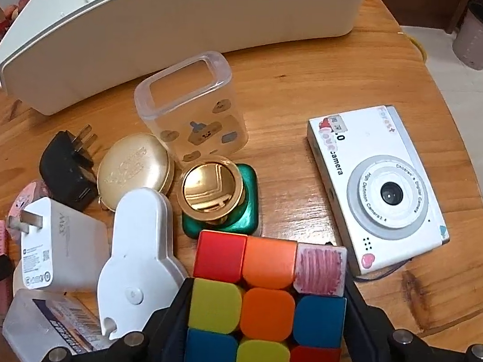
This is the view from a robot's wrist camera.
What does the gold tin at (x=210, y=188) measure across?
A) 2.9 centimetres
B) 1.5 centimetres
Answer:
A
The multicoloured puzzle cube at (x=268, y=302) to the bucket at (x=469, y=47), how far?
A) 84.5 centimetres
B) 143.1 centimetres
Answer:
B
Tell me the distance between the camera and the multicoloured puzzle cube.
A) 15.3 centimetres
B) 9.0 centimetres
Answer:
B
